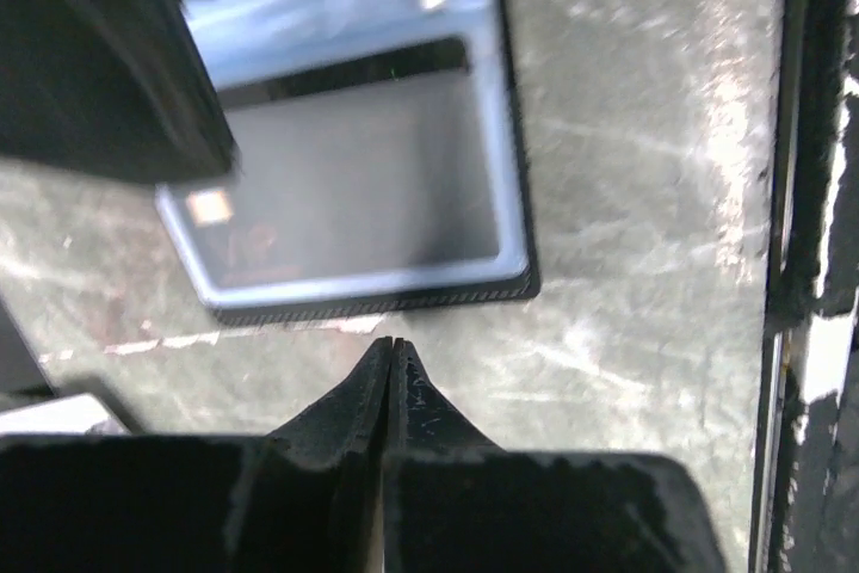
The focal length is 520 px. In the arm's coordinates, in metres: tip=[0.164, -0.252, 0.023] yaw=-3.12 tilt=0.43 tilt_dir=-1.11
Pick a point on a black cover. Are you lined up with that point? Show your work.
Black cover: pixel (61, 82)
Going straight down, the gripper lands at: (405, 325)
Error right in the picture ≈ -0.011 m
Error up in the picture ≈ 0.081 m
Picture right, in the arm's axes = (cos(yaw), sin(yaw)) = (cos(-3.12), sin(-3.12)) = (-1.000, -0.022)
Picture up, in the arm's axes = (-sin(yaw), cos(yaw)) = (0.022, -1.000)
Move = error right · picture right + error up · picture up = -0.011 · (-1.000, -0.022) + 0.081 · (0.022, -1.000) = (0.013, -0.081) m
Target = tip + move = (0.164, -0.252) + (0.013, -0.081) = (0.177, -0.333) m
Distance to move = √(0.013² + (-0.081)²) = 0.082 m
Lined up (within 0.02 m)? 0.082 ≥ 0.02, so no
